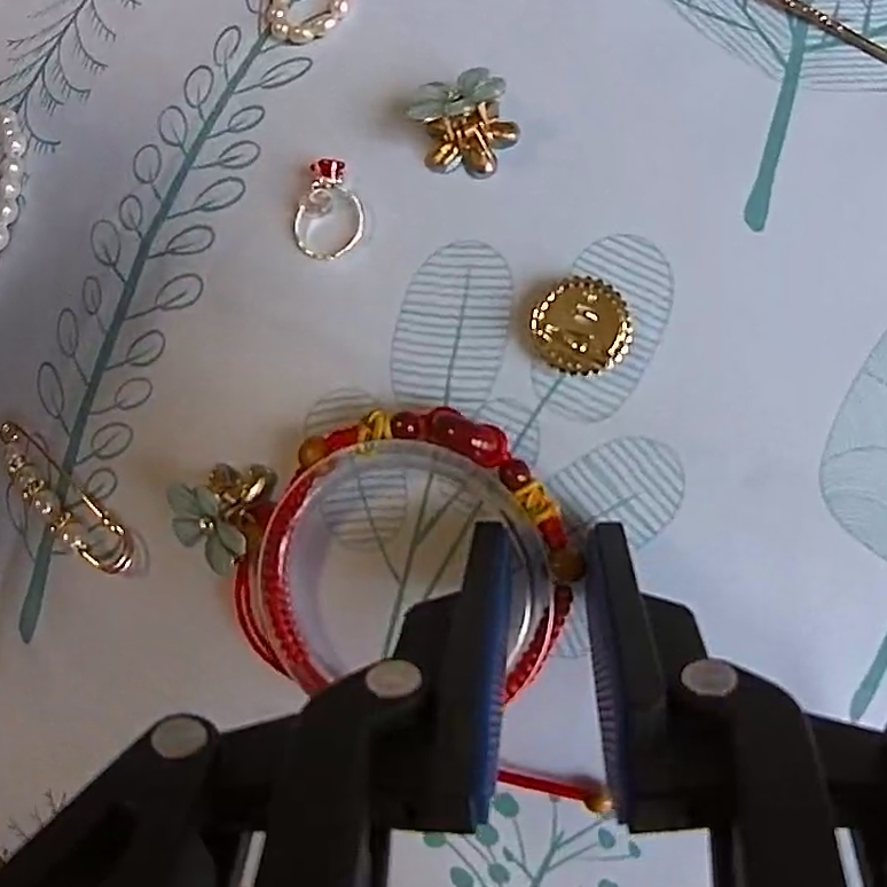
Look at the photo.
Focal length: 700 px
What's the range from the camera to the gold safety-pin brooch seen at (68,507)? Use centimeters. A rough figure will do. 14cm
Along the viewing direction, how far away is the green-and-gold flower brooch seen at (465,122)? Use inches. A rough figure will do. 5in
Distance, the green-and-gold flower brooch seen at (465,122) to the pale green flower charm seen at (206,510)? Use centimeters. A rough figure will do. 10cm
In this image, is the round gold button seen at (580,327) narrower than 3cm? yes
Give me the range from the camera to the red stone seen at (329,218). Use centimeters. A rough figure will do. 15cm
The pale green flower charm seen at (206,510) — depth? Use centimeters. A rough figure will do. 14cm
